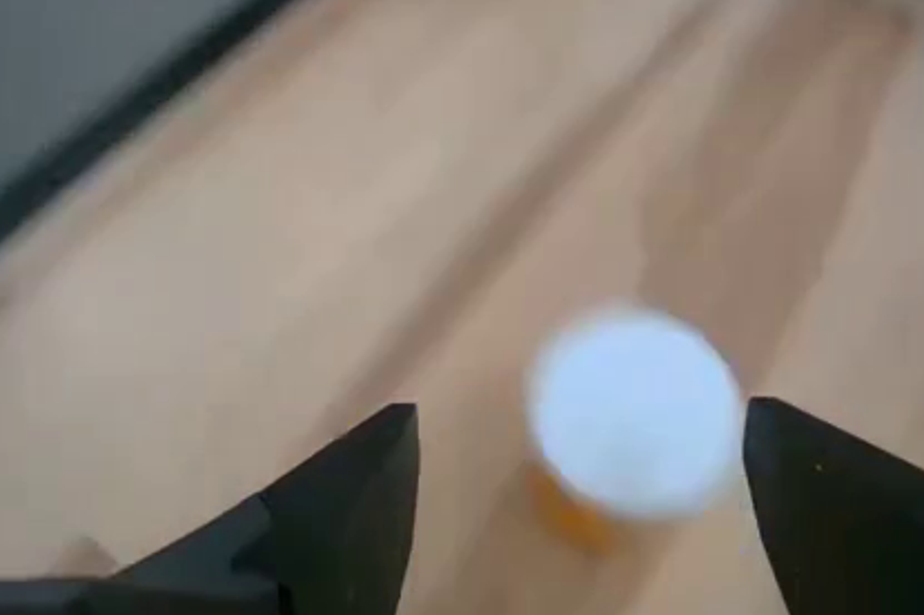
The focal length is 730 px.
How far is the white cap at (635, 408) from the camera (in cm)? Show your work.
Real size ≈ 4.6 cm
Opposite edges: (635, 308), (635, 518)
Size in pixels = 518 - 308 = 210 px
Depth = focal length · real size / size in pixels = 730 · 4.6 / 210 = 16.0 cm
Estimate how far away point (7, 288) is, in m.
0.238
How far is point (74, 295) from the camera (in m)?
0.237
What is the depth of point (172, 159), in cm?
26.5
